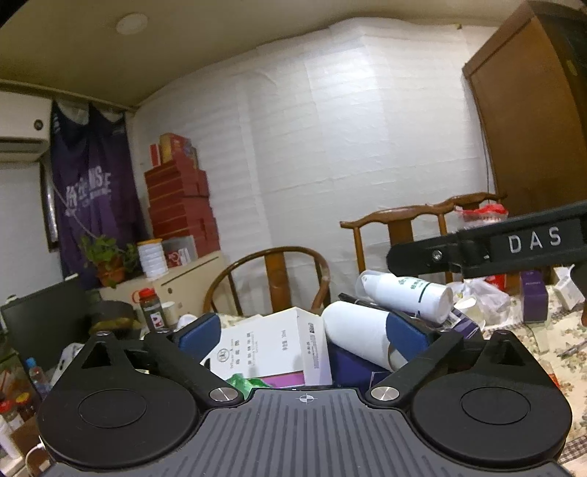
From the lens, the round-backed chair seen at x=272, y=268 is about 158 centimeters away.
The difference in camera distance, the cabinet seen at x=194, y=279 minus the straight-backed chair seen at x=400, y=224, is 18 centimeters.
The estimated distance from pixel x=281, y=228 to the round-backed chair seen at x=272, y=268 is 25 centimeters.
The estimated depth of the potted plant seen at x=106, y=261 from the camera is 107 centimeters.
The additional distance from the camera to the canister seen at x=152, y=259, beyond the spray bottle seen at x=407, y=294, is 91 centimeters.
